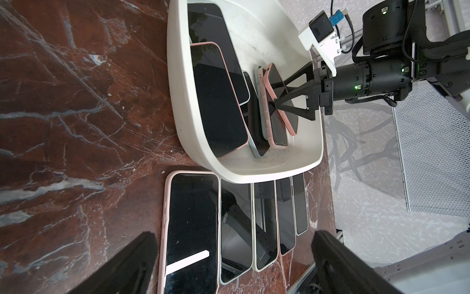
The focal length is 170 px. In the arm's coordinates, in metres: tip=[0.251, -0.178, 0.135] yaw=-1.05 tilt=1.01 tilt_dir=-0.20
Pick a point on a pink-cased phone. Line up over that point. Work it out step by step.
Pink-cased phone: at (165, 217)
Going straight down, the gripper lands at: (151, 214)
Gap right in the image ~ 0.012 m
Gap up in the image ~ -0.003 m
Image right, in the arm's axes = (cos(yaw), sin(yaw)) = (cos(-1.05), sin(-1.05)) = (0.498, -0.867)
Image up, in the arm's axes = (-sin(yaw), cos(yaw)) = (0.867, 0.498)
Move = gap right * image right + gap up * image up = 0.012 * (0.498, -0.867) + (-0.003) * (0.867, 0.498) = (0.003, -0.012) m
Target = tip + move = (0.251, -0.178) + (0.003, -0.012) = (0.254, -0.190) m
Distance to move = sqrt(0.003**2 + (-0.012)**2) = 0.012 m
Lined up to begin with (within 0.02 m)? 0.012 < 0.02, so yes
